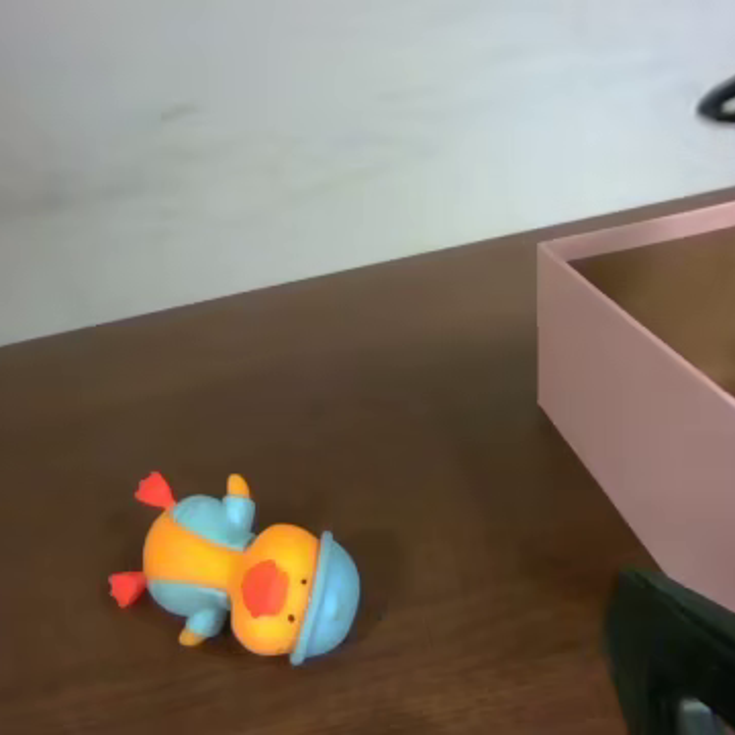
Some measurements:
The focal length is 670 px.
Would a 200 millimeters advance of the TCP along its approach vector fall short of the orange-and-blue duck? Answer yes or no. no
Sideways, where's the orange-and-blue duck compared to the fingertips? left by 9 millimeters
